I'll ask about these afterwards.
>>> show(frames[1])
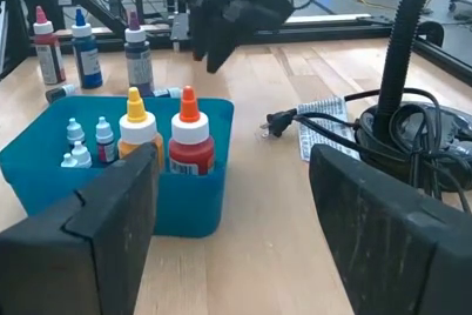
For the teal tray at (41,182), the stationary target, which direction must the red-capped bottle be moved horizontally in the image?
left

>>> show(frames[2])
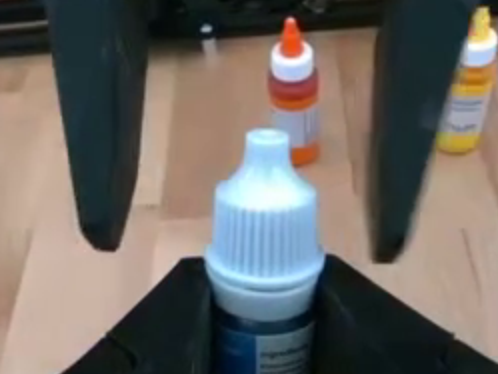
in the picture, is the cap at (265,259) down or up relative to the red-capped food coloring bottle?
down

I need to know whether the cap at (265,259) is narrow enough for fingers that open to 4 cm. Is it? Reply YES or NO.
YES

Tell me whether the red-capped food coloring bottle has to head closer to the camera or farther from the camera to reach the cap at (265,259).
closer

